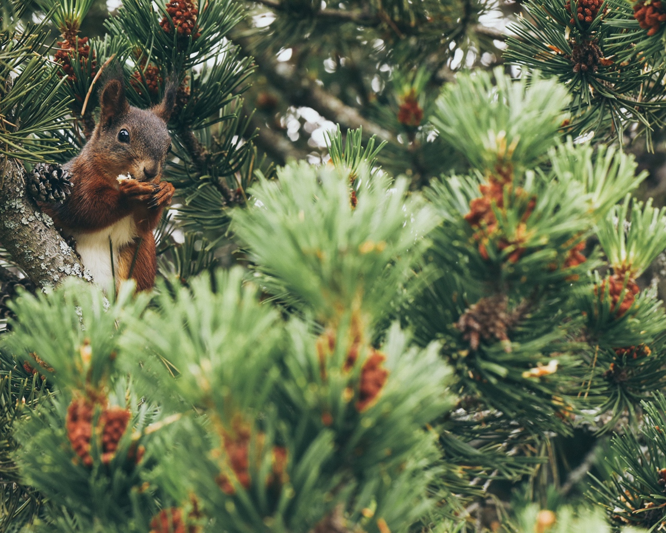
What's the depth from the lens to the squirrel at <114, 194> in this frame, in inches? 34.4 in.
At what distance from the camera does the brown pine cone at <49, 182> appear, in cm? 74.0 cm.
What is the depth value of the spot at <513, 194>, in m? 0.518 m.
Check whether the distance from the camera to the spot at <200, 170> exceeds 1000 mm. No.
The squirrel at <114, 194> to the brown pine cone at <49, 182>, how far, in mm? 135 mm.
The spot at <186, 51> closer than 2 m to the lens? Yes.
